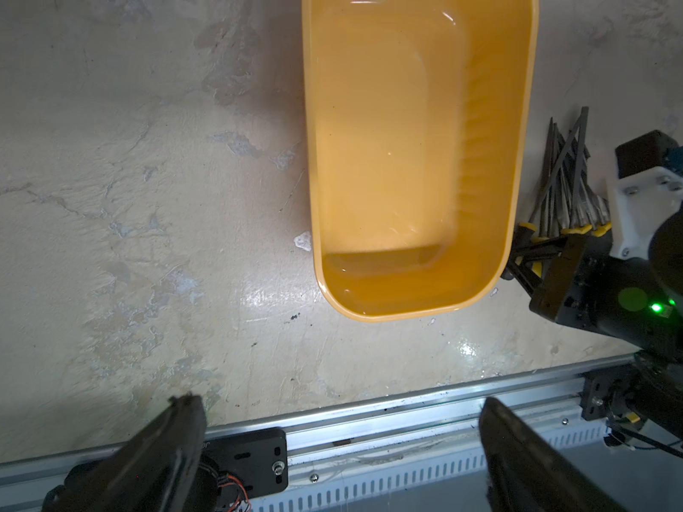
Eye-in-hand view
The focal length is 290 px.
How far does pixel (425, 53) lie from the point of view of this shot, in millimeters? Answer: approximately 247 mm
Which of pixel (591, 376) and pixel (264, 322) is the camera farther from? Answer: pixel (591, 376)
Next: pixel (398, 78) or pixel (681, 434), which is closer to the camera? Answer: pixel (398, 78)
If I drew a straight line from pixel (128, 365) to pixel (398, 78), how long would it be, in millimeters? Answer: approximately 338 mm
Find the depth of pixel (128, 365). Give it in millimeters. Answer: approximately 260 mm
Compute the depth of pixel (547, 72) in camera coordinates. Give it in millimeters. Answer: approximately 280 mm
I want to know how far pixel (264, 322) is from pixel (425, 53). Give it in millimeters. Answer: approximately 273 mm
